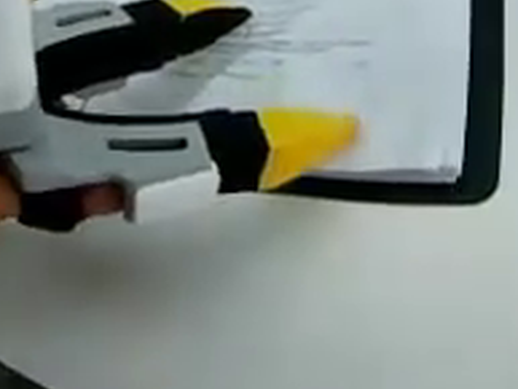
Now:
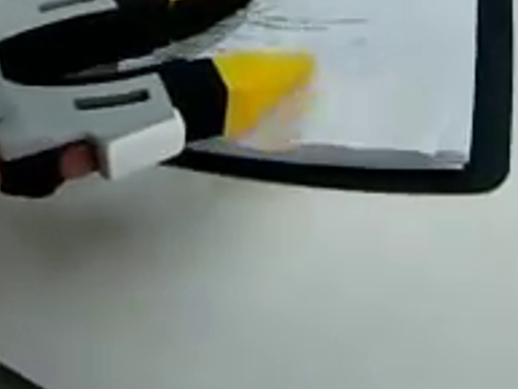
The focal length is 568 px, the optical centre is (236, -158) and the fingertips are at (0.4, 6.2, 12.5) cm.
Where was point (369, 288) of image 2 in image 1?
[367, 293]
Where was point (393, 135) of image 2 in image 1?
[392, 151]
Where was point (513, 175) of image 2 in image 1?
[503, 188]
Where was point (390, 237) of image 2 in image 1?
[389, 247]
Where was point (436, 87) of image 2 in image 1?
[431, 106]
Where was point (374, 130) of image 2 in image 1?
[374, 146]
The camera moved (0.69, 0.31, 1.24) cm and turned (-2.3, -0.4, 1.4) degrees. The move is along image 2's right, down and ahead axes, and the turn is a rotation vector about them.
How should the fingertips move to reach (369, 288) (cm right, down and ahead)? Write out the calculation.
Match in image 1: (367, 293)
Lens distortion: too large to triangulate
Depth by eye ≈ 14.4 cm
Right of the camera ≈ 4.5 cm
Down from the camera ≈ 15.1 cm
From the fingertips = (right, down, depth) − fingertips = (4.5, 15.1, 14.4) − (0.4, 6.2, 12.5) = (4.1, 8.9, 1.9) cm
Between the fingers? no
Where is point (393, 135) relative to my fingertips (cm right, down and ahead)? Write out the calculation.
Match in image 1: (392, 151)
Lens distortion: too large to triangulate
Depth by eye ≈ 18.0 cm
Right of the camera ≈ 5.7 cm
Down from the camera ≈ 10.6 cm
From the fingertips = (right, down, depth) − fingertips = (5.7, 10.6, 18.0) − (0.4, 6.2, 12.5) = (5.3, 4.4, 5.5) cm
Between the fingers? no
